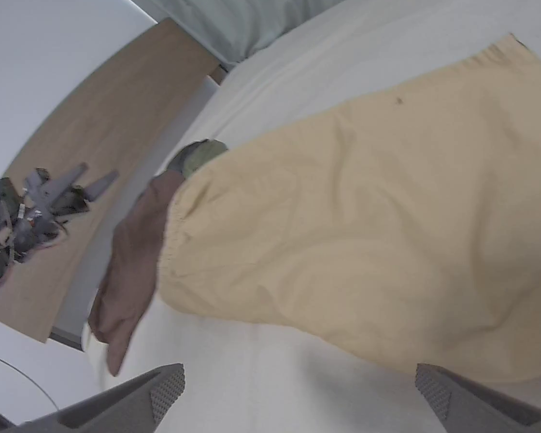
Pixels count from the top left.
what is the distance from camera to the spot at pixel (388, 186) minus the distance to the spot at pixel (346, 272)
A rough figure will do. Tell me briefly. 3 centimetres farther.
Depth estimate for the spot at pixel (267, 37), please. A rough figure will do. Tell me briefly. Estimated at 111 centimetres.
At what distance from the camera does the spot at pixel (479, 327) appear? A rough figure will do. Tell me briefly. About 10 centimetres from the camera.
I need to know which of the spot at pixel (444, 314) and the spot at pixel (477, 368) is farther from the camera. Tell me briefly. the spot at pixel (444, 314)
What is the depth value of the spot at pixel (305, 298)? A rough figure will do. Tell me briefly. Looks like 16 centimetres.
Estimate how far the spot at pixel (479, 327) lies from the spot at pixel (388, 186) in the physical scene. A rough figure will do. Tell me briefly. Estimated: 12 centimetres.
